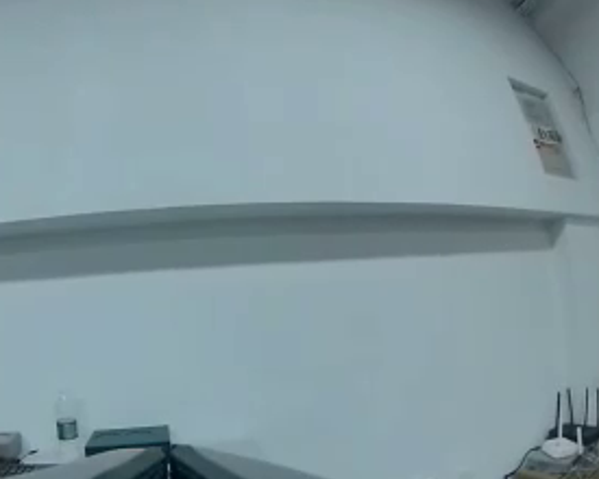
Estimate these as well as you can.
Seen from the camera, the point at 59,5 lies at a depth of 0.921 m.
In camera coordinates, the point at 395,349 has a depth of 1.214 m.
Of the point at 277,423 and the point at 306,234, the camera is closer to the point at 277,423.
